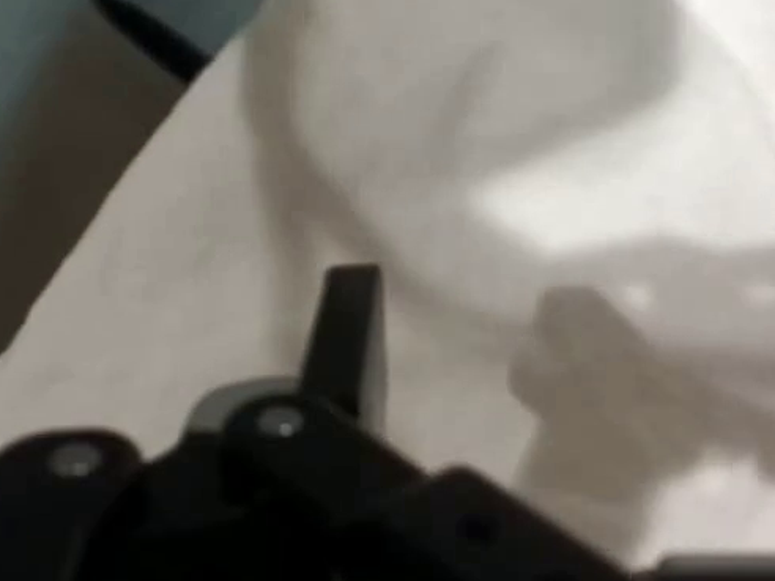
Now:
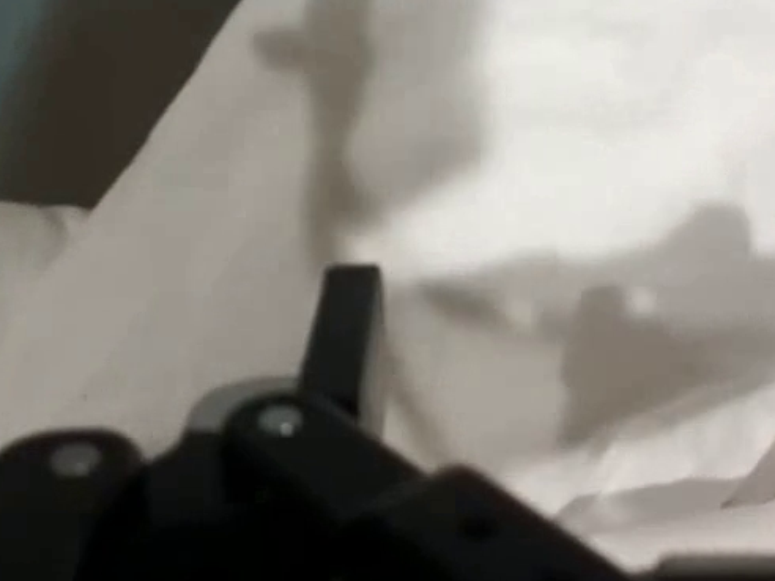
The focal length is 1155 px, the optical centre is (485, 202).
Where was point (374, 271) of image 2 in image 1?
on the gripper
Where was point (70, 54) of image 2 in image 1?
[27, 176]
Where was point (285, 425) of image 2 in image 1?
on the gripper
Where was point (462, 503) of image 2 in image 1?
on the gripper
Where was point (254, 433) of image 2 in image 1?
on the gripper
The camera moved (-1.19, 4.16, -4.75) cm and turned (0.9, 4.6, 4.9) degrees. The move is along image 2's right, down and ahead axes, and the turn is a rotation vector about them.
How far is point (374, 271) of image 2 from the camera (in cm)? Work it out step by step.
Match in image 1: it moves with the camera, so can't triangulate
Depth ≈ 15.4 cm
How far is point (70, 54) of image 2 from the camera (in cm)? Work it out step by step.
Match in image 1: (27, 176)
Lens distortion: small
Corrected for the turn = (27, 176) rotated by (-0.9, -4.6, -4.9) degrees = (-84, 238)
Disparity in y = 238 - 54 = 184 px
Pixels from centre = 238 - 202 = 36 px
Depth = (focal length · move down - pixels from centre · move ahead) / disparity = (1155 · 4.16 - 36 · (-4.75)) / 184 = (4804.8 - (-171)) / 184 = 4975.8 / 184 = 27.0 cm
